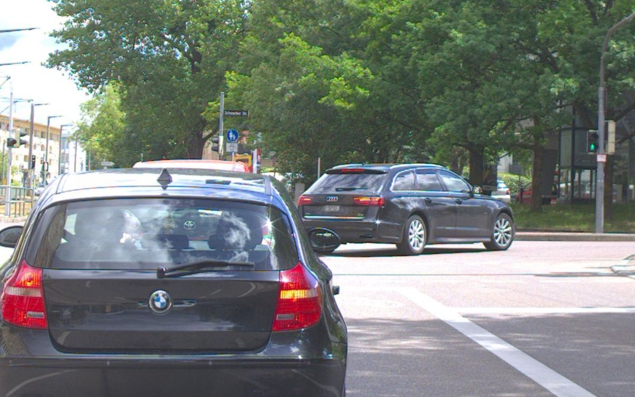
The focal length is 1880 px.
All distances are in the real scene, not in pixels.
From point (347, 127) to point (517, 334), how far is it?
5030 cm

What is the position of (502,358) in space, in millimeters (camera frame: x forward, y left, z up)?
(14260, -1390, -1196)

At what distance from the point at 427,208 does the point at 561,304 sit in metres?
10.2

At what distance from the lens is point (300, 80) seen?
212ft

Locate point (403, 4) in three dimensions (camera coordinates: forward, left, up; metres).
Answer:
(61.40, -2.81, 6.30)

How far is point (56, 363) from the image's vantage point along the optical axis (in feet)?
25.5

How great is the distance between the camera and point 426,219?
29146 millimetres

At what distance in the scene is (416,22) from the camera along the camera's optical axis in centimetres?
6058

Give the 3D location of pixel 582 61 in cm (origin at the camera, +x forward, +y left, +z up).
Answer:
(5010, -701, 361)

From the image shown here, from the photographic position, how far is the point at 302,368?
7.94 m

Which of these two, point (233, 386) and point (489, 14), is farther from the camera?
point (489, 14)

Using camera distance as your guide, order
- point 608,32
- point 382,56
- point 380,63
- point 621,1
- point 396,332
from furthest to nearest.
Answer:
point 382,56 → point 380,63 → point 621,1 → point 608,32 → point 396,332

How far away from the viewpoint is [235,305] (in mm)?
7892

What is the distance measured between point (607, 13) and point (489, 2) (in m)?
4.29

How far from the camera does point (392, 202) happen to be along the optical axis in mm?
28715

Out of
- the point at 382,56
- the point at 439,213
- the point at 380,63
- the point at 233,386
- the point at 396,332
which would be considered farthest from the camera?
the point at 382,56

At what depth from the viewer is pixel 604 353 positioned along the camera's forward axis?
14700mm

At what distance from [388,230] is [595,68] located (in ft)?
81.7

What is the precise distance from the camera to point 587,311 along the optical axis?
18525mm

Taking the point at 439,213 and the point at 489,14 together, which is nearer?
the point at 439,213

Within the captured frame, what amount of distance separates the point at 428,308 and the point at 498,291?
2548 millimetres

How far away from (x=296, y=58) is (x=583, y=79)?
61.1ft

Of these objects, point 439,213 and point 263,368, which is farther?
point 439,213
